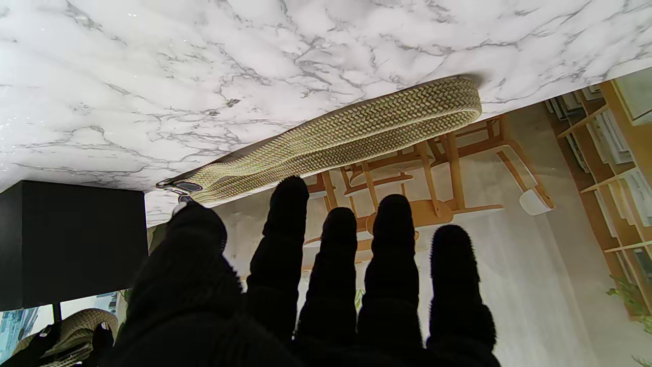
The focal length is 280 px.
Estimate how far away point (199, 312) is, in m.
0.06
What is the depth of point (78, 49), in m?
0.16
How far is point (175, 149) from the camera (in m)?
0.31
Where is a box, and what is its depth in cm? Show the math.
Position in the image: (72, 239)
Edge pixels: (74, 185), (74, 298)
Size in pixels = 298 - 185 = 113 px
Actual size ≈ 14.3 cm
Distance from the camera = focal length * actual size / size in pixels = 280 * 14.3 / 113 = 35.4 cm
